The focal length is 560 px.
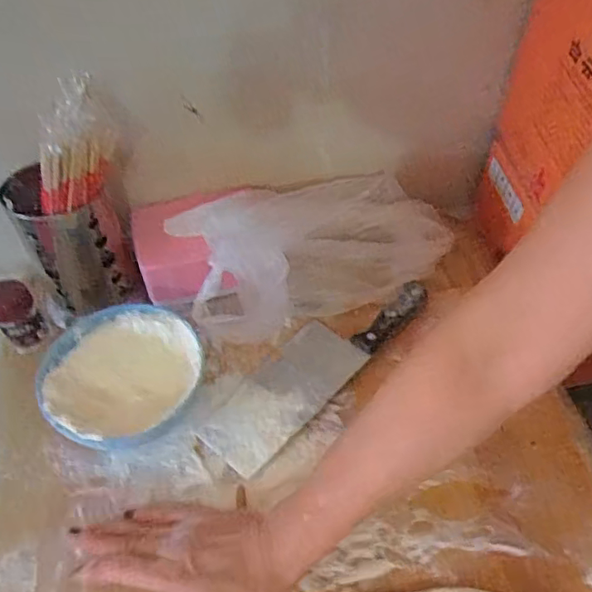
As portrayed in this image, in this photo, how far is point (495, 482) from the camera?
508 mm

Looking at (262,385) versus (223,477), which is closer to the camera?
(223,477)

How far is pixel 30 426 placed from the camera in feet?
1.844

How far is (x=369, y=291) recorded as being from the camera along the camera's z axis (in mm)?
637

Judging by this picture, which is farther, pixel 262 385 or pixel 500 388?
pixel 262 385

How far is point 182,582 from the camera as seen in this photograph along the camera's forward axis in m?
0.419

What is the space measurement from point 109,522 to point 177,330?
180 mm

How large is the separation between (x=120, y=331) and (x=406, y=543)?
1.105 ft

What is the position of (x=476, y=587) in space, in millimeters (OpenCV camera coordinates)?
(149, 241, 449)

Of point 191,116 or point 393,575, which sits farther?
point 191,116

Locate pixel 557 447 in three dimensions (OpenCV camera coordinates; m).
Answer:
(0.256, 0.148, 0.529)

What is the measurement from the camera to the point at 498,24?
617 mm

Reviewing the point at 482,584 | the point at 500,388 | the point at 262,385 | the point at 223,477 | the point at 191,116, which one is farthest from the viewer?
the point at 191,116

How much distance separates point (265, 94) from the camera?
60.5 cm

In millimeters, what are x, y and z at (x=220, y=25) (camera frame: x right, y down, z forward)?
(-65, -235, 490)

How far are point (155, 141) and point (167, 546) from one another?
44.3cm

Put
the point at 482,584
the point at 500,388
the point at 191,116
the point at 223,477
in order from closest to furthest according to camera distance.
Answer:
the point at 500,388, the point at 482,584, the point at 223,477, the point at 191,116

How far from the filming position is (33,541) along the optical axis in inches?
20.17

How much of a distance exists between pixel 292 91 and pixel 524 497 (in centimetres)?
47.2

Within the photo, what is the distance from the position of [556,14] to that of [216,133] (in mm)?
392

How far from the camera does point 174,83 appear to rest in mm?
577

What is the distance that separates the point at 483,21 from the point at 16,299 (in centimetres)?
58.6

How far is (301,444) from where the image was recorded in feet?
1.747
